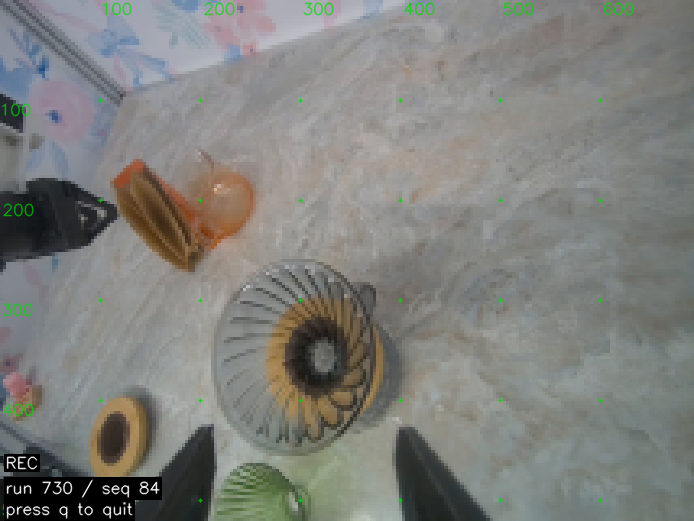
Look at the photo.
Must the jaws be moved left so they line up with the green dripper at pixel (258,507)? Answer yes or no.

Yes

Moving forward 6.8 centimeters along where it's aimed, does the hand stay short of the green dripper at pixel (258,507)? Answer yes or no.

Yes

